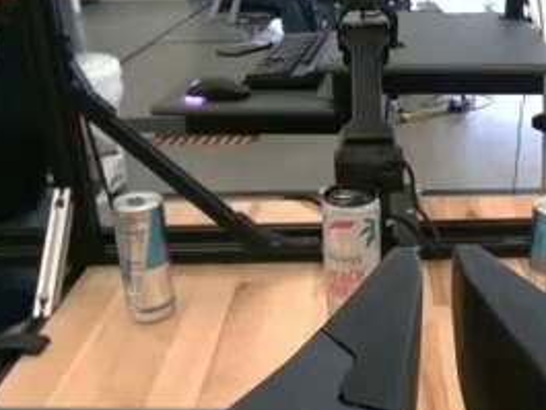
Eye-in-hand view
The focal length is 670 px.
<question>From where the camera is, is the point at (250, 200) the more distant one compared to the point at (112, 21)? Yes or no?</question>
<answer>No</answer>
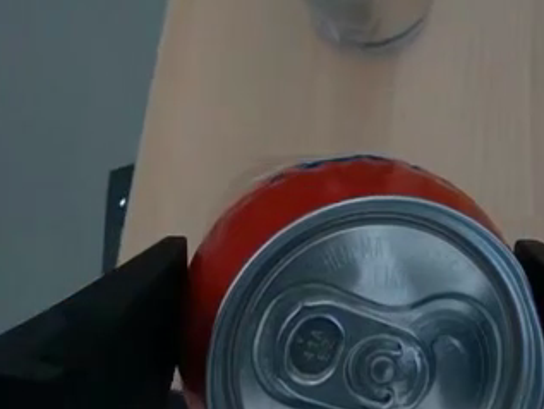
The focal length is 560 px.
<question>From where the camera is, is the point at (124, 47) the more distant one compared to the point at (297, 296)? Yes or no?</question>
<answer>Yes</answer>
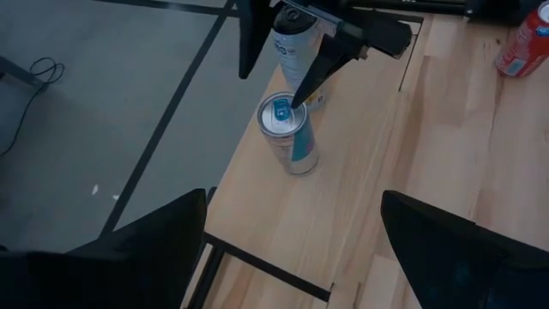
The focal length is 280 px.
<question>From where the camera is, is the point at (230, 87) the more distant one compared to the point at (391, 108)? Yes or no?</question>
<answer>Yes</answer>
